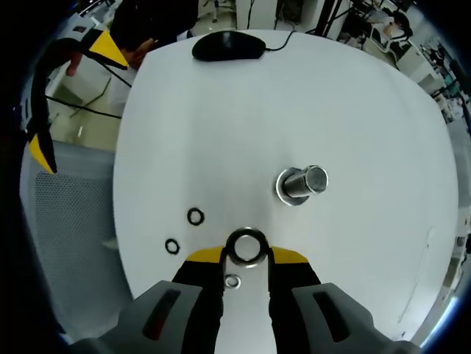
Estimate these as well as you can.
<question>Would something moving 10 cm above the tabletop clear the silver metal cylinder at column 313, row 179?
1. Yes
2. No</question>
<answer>1.</answer>
